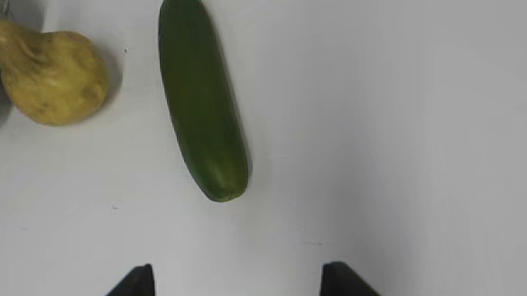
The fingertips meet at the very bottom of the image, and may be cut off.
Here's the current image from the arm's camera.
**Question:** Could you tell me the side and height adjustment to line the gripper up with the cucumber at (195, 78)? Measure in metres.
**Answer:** left 0.026 m, up 0.019 m

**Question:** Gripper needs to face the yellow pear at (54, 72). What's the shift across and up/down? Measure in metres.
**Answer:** left 0.123 m, up 0.025 m

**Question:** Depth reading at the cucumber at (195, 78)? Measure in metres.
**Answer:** approx. 0.331 m

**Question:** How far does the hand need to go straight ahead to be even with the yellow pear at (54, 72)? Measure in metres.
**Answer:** approx. 0.226 m

